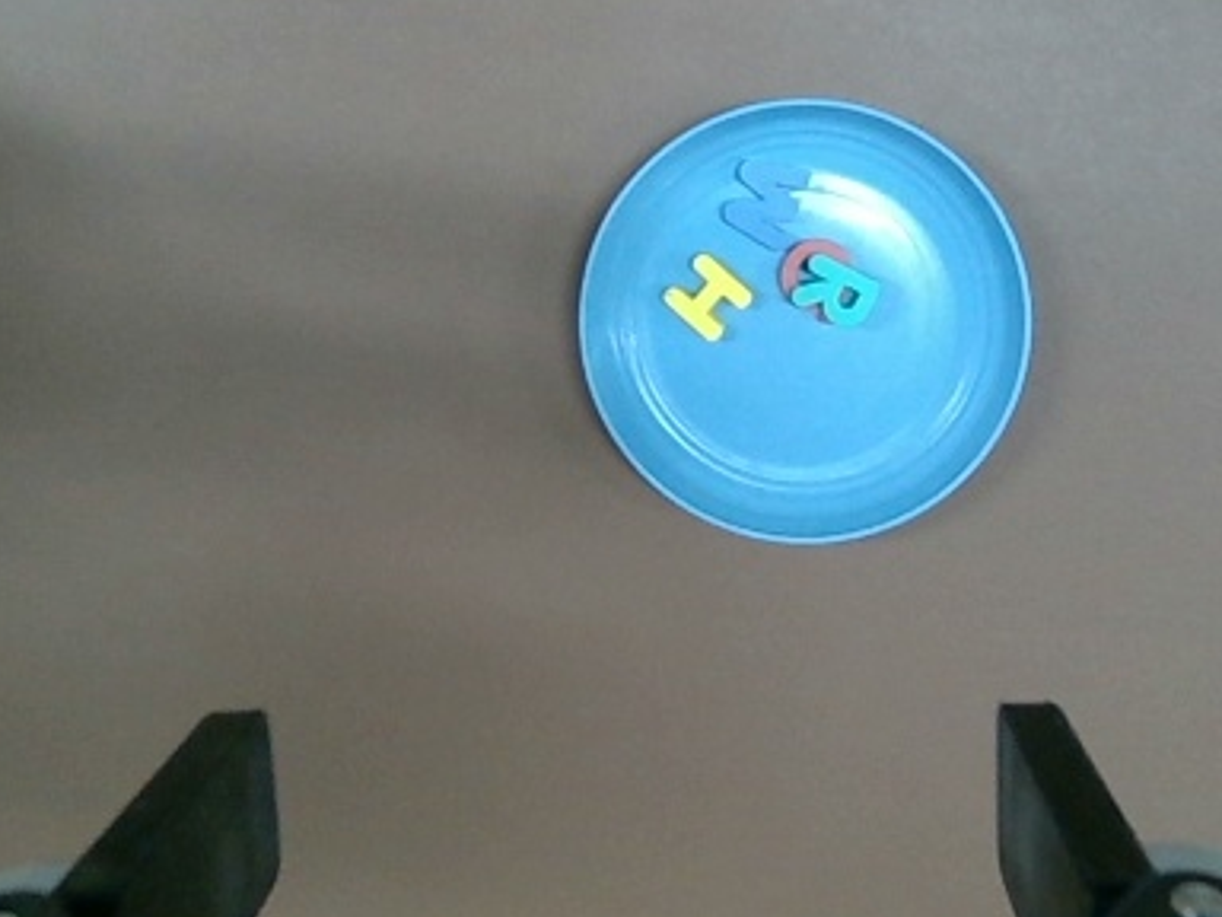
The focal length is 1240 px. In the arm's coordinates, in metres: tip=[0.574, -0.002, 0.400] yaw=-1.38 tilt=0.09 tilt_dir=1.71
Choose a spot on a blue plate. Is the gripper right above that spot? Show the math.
Blue plate: at (809, 288)
Where the gripper would land: (766, 309)
Offset right in the image ≈ 0.019 m
Offset up in the image ≈ 0.011 m
Image right, in the arm's axes = (cos(yaw), sin(yaw)) = (cos(-1.38), sin(-1.38)) = (0.190, -0.982)
Image up, in the arm's axes = (-sin(yaw), cos(yaw)) = (0.982, 0.190)
Move = offset right * image right + offset up * image up = 0.019 * (0.190, -0.982) + 0.011 * (0.982, 0.190) = (0.014, -0.017) m
Target = tip + move = (0.574, -0.002) + (0.014, -0.017) = (0.588, -0.019) m
Length of the move = sqrt(0.014^2 + (-0.017)^2) = 0.022 m
Lined up (within 0.02 m)? 0.022 >= 0.02, so no
